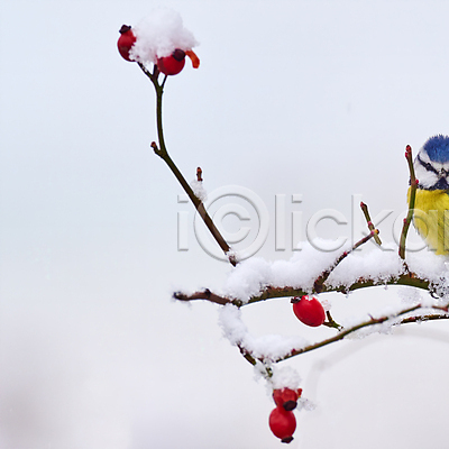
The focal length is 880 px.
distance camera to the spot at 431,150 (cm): 52.9
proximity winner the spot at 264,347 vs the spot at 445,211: spot at 264,347
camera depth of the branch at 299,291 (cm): 35.7
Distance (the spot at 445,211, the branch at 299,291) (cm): 17.4
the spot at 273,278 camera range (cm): 35.7
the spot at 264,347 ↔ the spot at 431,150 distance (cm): 23.4
